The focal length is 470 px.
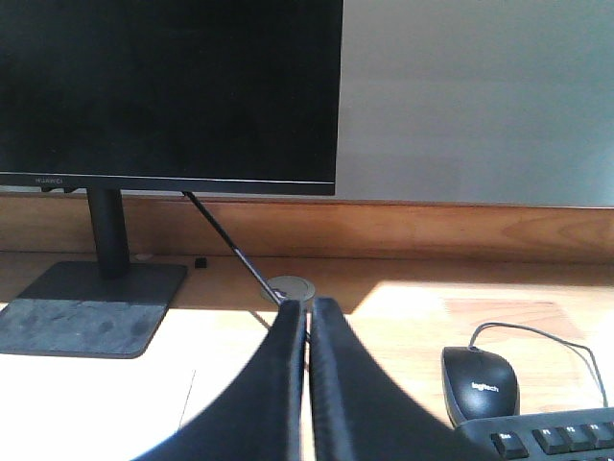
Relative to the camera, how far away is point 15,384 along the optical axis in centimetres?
41.4

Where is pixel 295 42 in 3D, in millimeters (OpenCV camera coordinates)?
(-11, -152, 421)

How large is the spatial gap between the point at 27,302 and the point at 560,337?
0.584m

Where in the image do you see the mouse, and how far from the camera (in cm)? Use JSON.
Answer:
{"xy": [480, 383], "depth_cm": 38.7}

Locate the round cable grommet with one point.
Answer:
[290,286]

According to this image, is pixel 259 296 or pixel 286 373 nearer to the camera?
pixel 286 373

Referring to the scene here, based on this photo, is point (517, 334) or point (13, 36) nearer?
point (13, 36)

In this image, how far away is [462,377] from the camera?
39.6cm

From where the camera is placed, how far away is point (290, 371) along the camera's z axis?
8.2 cm

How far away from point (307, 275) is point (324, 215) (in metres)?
0.086

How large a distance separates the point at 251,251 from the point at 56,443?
0.352 metres

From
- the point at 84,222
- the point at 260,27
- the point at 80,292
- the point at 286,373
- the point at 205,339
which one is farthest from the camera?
the point at 84,222

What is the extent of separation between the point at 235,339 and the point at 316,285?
148mm

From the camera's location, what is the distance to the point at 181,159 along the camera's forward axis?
453 mm

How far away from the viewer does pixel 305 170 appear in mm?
452

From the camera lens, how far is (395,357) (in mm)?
466

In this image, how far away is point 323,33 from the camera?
417 mm

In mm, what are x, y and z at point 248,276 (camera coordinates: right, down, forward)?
(-75, 79, 597)

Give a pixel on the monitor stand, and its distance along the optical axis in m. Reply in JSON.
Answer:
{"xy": [91, 307], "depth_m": 0.524}

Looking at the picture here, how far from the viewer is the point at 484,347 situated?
1.596 feet
